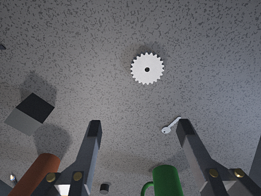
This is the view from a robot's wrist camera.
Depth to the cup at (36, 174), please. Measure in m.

Roughly 0.298 m from the viewpoint.

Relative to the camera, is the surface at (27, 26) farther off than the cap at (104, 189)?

No

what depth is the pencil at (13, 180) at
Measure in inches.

Somewhere near 15.9 in.

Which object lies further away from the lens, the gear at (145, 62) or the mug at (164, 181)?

Looks like the mug.

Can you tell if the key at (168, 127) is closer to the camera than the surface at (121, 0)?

No

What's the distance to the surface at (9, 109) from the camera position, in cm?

About 27.6 cm from the camera.

